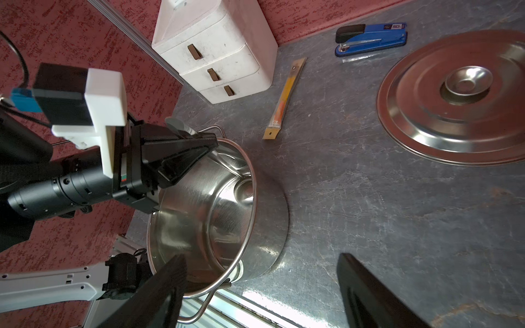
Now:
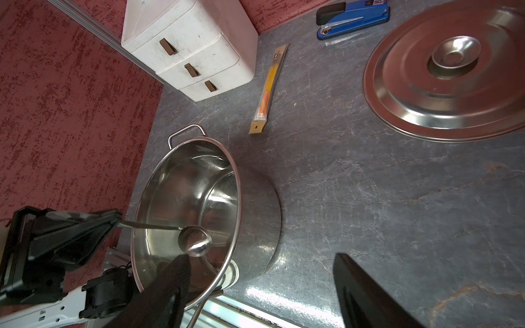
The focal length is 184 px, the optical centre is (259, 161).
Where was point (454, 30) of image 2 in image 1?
[467, 60]
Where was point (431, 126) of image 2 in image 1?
[440, 148]
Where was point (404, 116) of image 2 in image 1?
[414, 136]
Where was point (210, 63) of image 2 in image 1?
[232, 69]
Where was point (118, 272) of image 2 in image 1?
[130, 257]
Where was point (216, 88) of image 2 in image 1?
[234, 93]
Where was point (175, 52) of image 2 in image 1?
[201, 57]
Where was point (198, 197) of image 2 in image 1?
[209, 193]
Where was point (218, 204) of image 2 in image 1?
[227, 202]
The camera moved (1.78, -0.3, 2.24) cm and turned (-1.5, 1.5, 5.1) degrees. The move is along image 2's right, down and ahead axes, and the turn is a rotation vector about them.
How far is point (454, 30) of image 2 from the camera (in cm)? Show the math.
In image 1: (467, 60)
Lens distortion: small, but non-square pixels can throw off triangulation
Depth: about 31.7 cm
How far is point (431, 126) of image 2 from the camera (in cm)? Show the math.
In image 1: (440, 148)
Lens distortion: small
Corrected for the turn = (440, 148) rotated by (1.5, -1.5, -5.1) degrees = (429, 128)
Disparity in x = 429 - 431 = -2 px, too small to triangulate
Depth: about 30.6 cm
